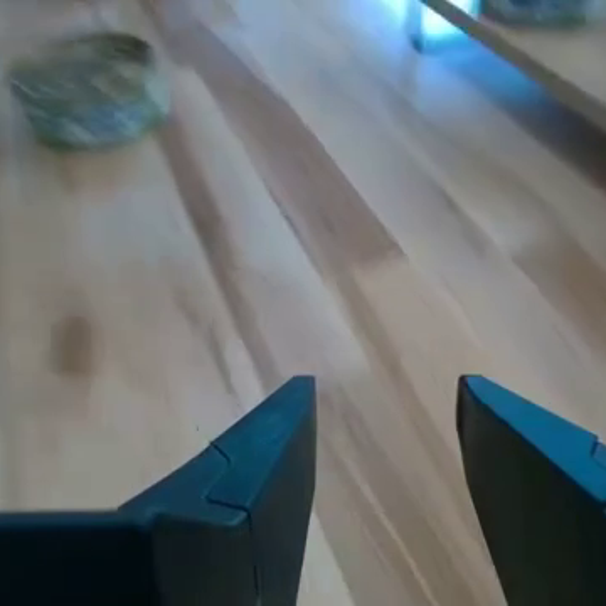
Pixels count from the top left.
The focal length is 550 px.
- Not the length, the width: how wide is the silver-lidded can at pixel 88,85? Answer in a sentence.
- Measured across, the silver-lidded can at pixel 88,85 comes to 7.9 cm.
